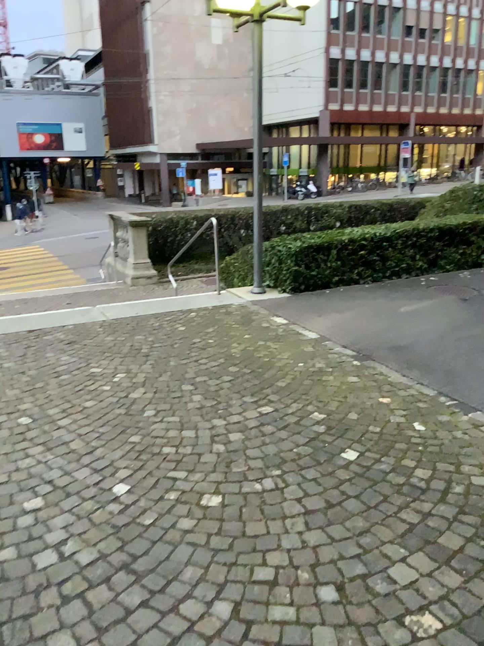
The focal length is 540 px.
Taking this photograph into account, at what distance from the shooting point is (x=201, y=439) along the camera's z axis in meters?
3.12

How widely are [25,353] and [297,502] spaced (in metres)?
3.07

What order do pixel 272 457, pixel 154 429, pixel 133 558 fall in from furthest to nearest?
1. pixel 154 429
2. pixel 272 457
3. pixel 133 558

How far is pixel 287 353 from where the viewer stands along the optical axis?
455 cm

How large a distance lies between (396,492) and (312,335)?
2.52 meters

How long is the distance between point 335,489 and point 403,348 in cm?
231

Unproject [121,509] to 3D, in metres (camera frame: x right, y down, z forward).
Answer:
(-0.55, 0.89, 2.47)

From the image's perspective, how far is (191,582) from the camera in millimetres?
2021

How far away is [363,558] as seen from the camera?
2129 millimetres

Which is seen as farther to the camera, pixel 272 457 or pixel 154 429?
pixel 154 429

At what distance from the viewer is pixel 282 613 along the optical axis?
1859 millimetres

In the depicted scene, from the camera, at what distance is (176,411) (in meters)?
3.49

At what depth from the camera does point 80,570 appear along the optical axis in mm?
2096

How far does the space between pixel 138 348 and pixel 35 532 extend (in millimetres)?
2479

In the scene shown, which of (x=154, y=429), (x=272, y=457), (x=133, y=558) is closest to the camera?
(x=133, y=558)

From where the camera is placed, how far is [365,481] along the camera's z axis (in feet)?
8.68

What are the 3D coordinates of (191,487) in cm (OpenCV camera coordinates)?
(-24, 84, 263)

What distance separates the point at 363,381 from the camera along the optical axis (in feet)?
12.9

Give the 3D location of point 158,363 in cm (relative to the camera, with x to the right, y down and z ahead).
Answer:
(-67, 39, 437)

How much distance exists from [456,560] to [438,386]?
6.16 feet

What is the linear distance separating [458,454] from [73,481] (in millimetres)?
2026
